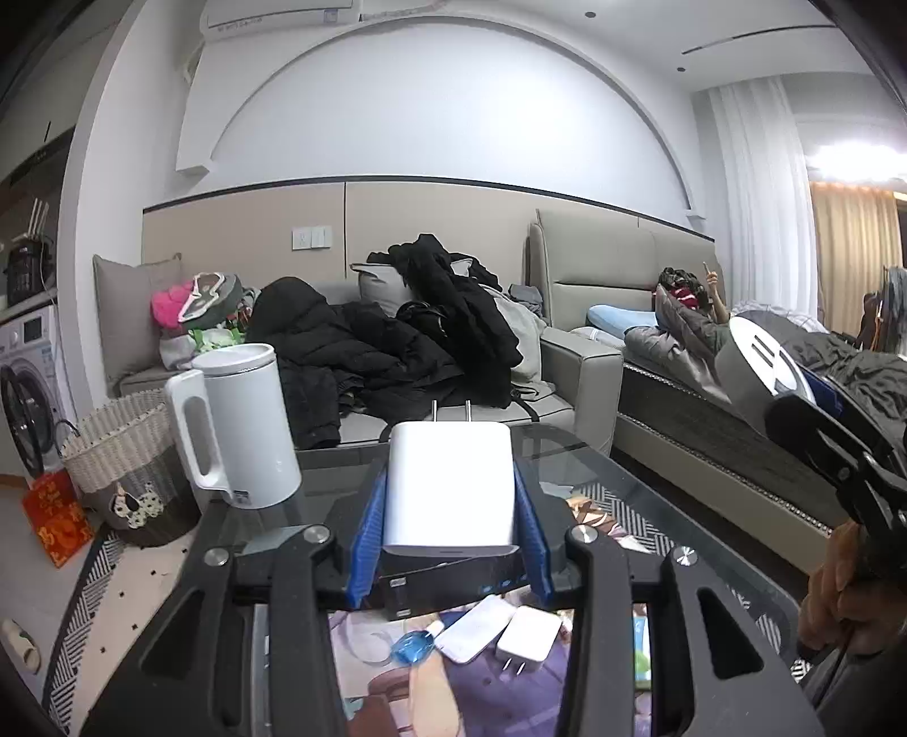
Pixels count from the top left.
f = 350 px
Prompt: I'm about to grab the white adapter at pixel x=448, y=505. How wide is it in centimeters? Just the number.
Response: 3.9

Prompt: Checking: how far is the white adapter at pixel x=448, y=505 from my camera right now in centimeters? Just the number.
Response: 9.8

